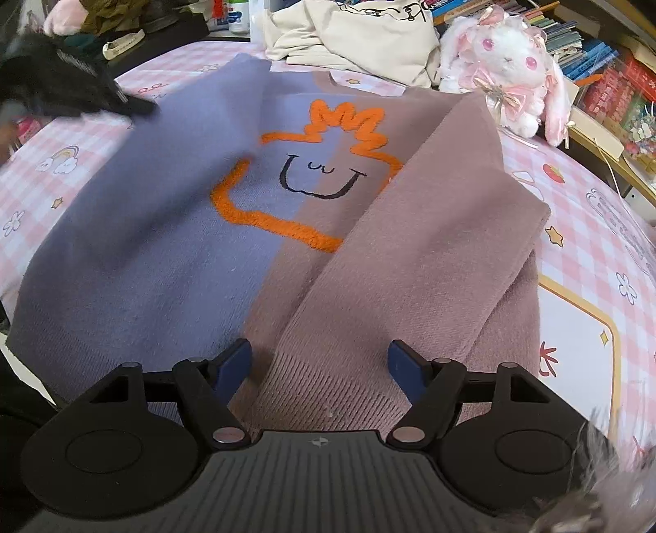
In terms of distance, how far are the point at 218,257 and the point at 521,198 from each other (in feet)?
0.778

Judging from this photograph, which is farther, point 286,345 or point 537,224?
point 537,224

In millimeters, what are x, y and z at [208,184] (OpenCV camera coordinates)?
(-84, -69, 221)

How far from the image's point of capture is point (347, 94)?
0.333 metres

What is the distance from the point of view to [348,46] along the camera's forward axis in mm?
389

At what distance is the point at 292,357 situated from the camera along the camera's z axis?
5.83 inches

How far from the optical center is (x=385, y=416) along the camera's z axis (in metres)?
0.127

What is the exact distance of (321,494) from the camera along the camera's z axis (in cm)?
4.2

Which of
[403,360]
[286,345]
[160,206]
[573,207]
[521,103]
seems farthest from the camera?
[521,103]

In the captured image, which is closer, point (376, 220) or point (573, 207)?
point (376, 220)

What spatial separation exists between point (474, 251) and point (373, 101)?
225 mm

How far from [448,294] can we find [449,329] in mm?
20

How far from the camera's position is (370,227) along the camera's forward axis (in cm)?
17.4

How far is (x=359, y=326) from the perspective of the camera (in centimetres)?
14.7

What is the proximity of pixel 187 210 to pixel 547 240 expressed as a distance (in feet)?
1.048

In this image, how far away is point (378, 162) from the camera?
0.254m

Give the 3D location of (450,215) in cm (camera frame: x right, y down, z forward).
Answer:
(8.6, -3.8, 18.3)

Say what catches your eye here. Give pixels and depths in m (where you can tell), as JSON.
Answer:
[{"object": "mauve sleeve", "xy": [431, 229], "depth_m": 0.177}, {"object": "sweater", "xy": [172, 245], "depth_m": 0.191}, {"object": "pink-and-white checked bed sheet", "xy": [581, 229]}]
